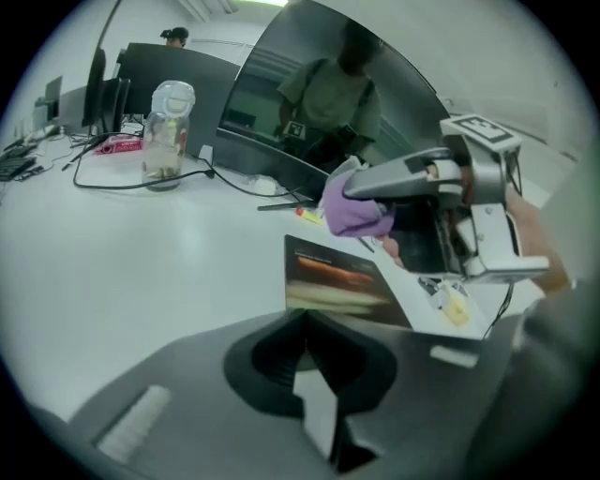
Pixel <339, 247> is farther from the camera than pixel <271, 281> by 14.5 centimetres.
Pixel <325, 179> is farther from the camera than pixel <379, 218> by 18.6 centimetres.
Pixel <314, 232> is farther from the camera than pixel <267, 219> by 4.3 centimetres.
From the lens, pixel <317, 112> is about 22.3 centimetres away.
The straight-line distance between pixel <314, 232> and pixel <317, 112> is 25.4 centimetres.
